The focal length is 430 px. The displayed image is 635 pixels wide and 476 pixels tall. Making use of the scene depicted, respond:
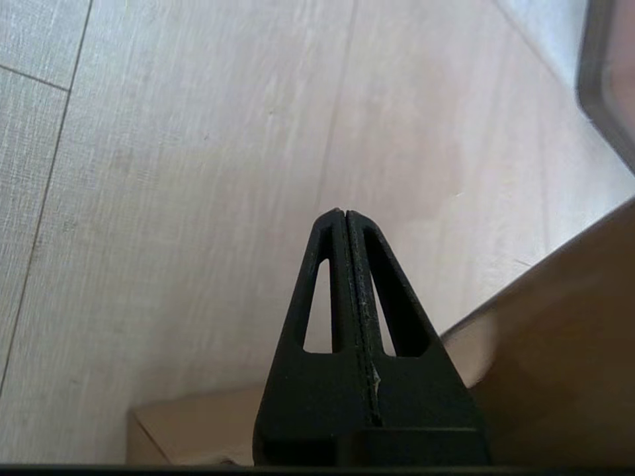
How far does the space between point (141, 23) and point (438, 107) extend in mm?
285

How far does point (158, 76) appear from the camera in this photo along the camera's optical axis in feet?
0.890

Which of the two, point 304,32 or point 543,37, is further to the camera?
point 543,37

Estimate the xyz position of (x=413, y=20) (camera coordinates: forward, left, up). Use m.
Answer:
(0.417, -0.093, 0.211)

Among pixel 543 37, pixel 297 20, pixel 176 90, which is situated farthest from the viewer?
pixel 543 37

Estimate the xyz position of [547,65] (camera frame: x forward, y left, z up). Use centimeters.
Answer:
(58.1, -31.0, 23.3)

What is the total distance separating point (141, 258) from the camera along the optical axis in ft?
0.924

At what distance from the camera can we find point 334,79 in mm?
358

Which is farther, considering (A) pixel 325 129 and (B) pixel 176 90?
(A) pixel 325 129

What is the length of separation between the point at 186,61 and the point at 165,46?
0.051 ft

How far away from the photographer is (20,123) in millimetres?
235

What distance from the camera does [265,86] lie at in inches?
12.57

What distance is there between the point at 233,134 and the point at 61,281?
5.87 inches

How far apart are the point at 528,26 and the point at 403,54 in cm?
24.4

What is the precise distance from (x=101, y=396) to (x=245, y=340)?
10.9 cm

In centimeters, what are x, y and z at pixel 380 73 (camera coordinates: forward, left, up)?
(38.8, -5.7, 14.9)

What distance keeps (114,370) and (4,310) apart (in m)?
0.075

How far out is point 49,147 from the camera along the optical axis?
9.65 inches

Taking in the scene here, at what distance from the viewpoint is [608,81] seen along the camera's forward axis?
60.3 cm

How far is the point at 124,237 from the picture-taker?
274 millimetres

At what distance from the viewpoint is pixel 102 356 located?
0.270 meters

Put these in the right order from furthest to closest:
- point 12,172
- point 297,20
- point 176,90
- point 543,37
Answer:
1. point 543,37
2. point 297,20
3. point 176,90
4. point 12,172
